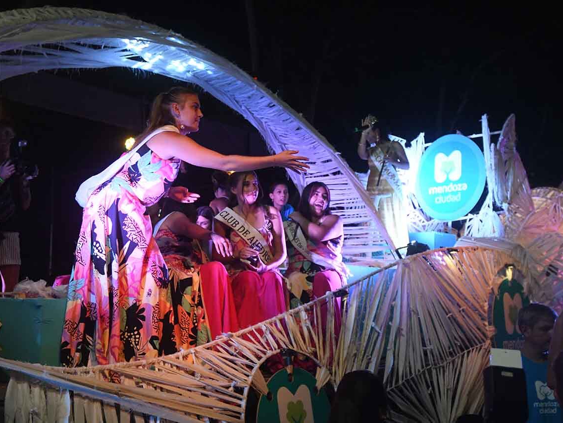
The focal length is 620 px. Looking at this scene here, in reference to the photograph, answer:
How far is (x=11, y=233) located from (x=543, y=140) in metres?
19.3

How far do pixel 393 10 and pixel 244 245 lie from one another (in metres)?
10.7

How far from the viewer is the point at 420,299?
410 centimetres

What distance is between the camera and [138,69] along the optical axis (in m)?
4.12

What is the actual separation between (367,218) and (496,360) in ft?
6.49

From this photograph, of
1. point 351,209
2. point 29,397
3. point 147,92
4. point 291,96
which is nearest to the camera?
point 29,397

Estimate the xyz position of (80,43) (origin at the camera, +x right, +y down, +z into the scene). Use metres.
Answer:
(-1.22, -1.02, 3.72)

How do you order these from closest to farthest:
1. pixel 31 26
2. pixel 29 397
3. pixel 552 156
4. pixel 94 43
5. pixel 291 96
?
pixel 29 397, pixel 31 26, pixel 94 43, pixel 291 96, pixel 552 156

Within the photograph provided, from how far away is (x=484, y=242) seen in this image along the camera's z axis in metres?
4.89

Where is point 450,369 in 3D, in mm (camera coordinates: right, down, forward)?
(1166, 1085, 4290)

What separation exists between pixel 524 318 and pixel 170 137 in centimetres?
265

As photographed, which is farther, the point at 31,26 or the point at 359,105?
the point at 359,105

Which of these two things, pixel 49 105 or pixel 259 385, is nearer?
pixel 259 385

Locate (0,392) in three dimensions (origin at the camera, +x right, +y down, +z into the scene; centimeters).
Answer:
(-140, 90, 305)

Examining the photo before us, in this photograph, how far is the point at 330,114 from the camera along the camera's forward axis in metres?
15.5

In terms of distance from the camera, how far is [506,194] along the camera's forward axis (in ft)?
19.4

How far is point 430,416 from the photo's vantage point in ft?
13.8

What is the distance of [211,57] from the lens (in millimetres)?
3938

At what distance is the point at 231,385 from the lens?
3.14 meters

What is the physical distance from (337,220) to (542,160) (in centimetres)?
1768

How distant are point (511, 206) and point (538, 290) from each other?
97cm

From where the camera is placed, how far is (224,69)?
4090 millimetres
